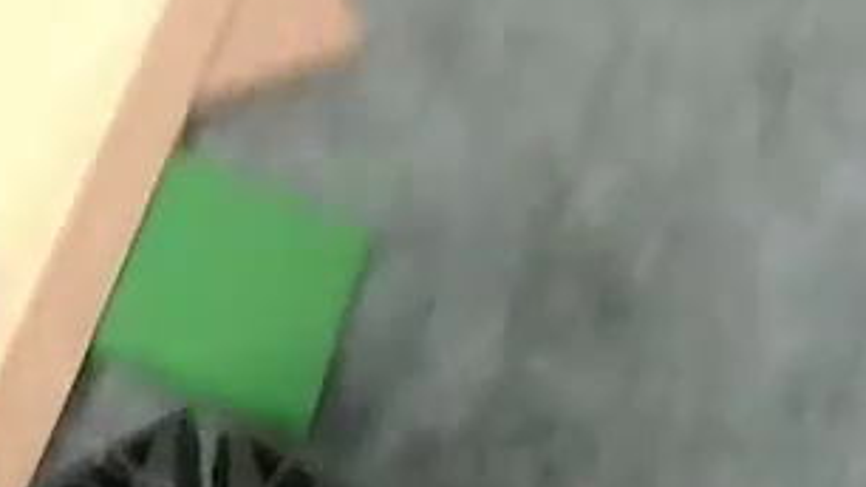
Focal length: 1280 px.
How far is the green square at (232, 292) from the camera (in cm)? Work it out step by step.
Physical size ~ 3.5 cm
Endpoints: (131, 252), (341, 336)
Size in pixels = sqrt((341 - 131)**2 + (336 - 252)**2) = 226 px
Depth = focal length * physical size / size in pixels = 1280 * 3.5 / 226 = 19.8 cm
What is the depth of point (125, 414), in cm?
19.4
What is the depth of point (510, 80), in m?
0.233
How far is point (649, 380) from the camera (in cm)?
22.1
